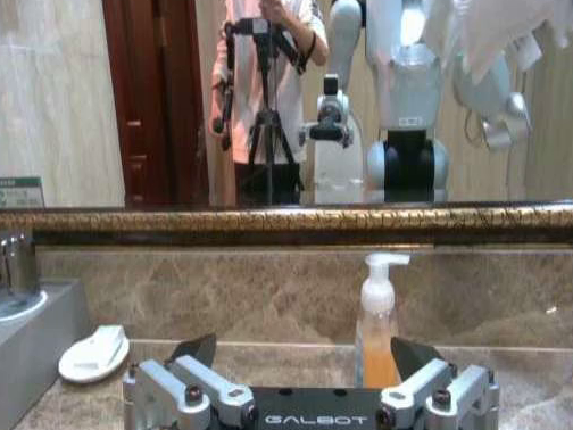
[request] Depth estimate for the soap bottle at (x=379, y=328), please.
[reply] 46.7 cm
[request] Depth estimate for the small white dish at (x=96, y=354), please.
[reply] 55.3 cm
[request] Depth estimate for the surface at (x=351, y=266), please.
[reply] 55.5 cm
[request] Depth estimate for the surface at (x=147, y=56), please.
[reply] 184.3 cm
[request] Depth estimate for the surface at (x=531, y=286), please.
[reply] 55.3 cm
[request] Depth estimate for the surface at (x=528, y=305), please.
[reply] 55.9 cm
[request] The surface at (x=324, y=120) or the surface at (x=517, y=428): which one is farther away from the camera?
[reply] the surface at (x=324, y=120)
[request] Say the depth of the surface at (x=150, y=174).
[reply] 196.1 cm
